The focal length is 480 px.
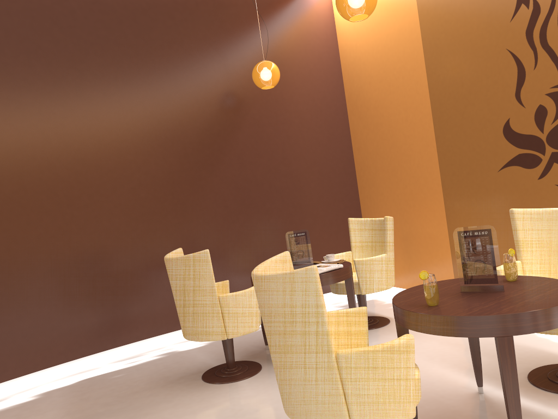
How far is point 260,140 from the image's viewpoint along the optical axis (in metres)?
5.66

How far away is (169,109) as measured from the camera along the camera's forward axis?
17.0 feet

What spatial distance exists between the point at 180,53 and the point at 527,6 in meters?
3.37

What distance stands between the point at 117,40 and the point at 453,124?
3428 mm

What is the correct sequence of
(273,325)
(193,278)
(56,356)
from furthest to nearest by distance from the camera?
1. (56,356)
2. (193,278)
3. (273,325)

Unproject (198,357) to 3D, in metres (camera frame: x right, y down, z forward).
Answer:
(-0.73, 1.33, 4.36)

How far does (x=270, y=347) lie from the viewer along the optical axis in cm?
208

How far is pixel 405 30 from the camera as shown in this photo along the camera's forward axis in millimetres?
4954

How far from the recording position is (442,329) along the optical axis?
84.0 inches

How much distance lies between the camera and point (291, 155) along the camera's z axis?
19.1 feet

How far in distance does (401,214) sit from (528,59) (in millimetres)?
2157

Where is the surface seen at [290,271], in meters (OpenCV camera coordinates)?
(0.04, 0.24, 1.85)

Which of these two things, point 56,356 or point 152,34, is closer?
point 56,356

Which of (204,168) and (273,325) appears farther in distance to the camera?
(204,168)

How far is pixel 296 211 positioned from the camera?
19.1 feet

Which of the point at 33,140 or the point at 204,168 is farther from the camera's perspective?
the point at 204,168

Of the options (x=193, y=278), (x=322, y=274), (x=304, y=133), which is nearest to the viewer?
(x=193, y=278)

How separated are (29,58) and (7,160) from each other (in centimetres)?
98

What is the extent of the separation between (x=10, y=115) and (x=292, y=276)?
143 inches

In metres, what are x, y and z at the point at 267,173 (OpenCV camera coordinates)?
(-0.14, -0.43, 5.67)

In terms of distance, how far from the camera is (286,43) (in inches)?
231

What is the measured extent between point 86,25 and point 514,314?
15.0 ft

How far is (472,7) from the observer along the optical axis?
4.14m
